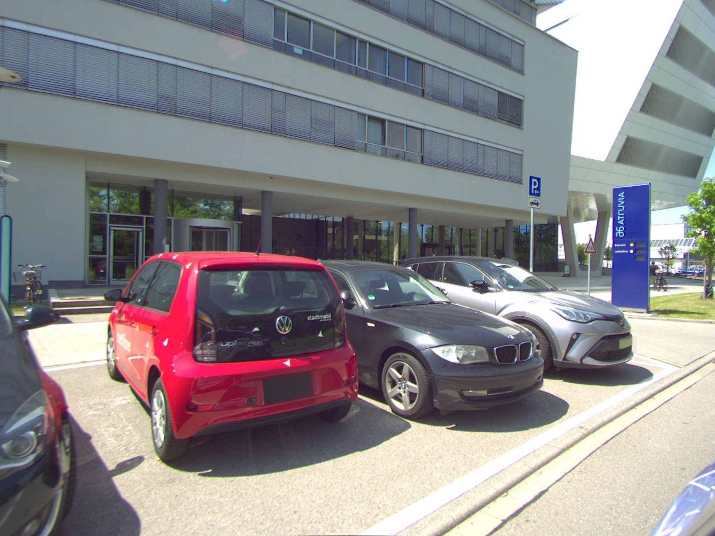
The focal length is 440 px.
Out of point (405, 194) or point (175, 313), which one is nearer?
point (175, 313)

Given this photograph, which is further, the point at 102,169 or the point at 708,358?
the point at 102,169

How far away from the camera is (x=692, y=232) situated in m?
20.1

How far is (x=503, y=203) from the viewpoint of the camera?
26214 mm

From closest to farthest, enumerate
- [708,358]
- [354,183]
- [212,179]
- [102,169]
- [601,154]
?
1. [708,358]
2. [102,169]
3. [212,179]
4. [354,183]
5. [601,154]

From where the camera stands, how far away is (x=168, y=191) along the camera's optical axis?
18897 millimetres

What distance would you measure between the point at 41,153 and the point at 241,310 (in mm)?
14734

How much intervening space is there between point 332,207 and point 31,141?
44.6 ft

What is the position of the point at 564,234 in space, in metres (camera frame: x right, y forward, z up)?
(20.48, 44.50, 3.17)

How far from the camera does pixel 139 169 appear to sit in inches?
608

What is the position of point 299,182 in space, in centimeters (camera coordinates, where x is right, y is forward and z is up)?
(-251, 1904, 357)

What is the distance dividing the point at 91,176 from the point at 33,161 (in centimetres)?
200

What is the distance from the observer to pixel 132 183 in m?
17.0

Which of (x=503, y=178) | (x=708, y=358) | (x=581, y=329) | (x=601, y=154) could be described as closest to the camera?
(x=581, y=329)

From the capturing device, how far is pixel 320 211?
2584 centimetres

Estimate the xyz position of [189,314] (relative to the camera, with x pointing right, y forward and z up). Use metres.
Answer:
(-1.17, 3.06, -0.31)

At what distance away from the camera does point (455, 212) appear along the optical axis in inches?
1018

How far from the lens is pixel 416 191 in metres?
22.1

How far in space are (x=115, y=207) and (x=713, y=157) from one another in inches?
2047

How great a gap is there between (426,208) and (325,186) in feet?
21.8

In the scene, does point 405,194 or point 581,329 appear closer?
point 581,329

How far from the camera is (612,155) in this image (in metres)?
36.6

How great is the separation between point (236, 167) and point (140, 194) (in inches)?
195
